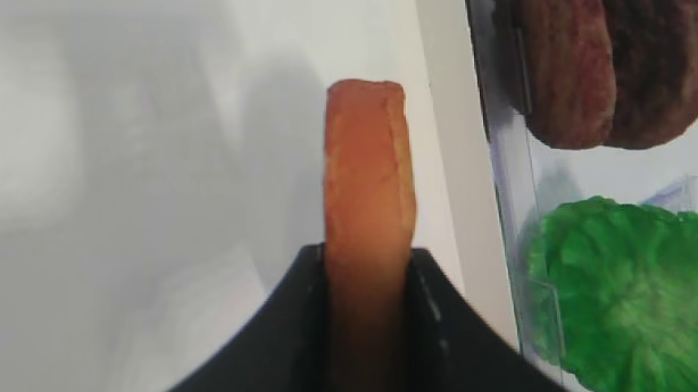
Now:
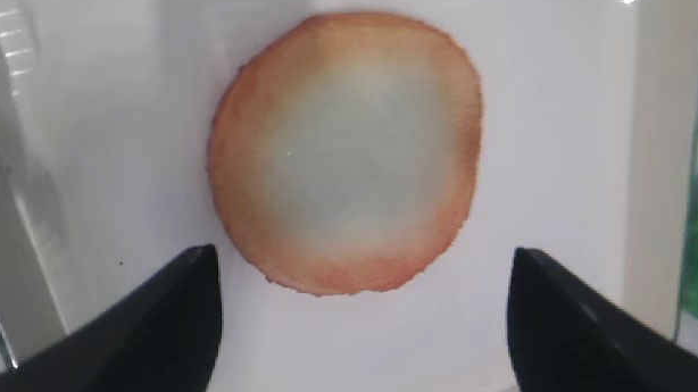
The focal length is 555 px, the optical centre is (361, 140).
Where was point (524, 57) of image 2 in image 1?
hidden
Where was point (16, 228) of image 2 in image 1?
out of view
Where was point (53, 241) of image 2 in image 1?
out of view
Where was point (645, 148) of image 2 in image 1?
[460, 207]
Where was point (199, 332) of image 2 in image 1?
on the gripper
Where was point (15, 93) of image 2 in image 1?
out of view
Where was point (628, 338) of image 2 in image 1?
on the gripper
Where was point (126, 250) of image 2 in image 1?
out of view
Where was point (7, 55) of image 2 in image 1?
out of view
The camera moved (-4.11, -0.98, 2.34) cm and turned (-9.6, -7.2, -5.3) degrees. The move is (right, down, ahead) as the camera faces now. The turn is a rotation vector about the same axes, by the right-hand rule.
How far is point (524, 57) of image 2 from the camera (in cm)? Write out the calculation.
In image 1: hidden, so can't triangulate
Estimated depth ~ 20.7 cm
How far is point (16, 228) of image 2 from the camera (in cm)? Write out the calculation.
In image 1: out of view, so can't triangulate
Estimated depth ~ 15.4 cm
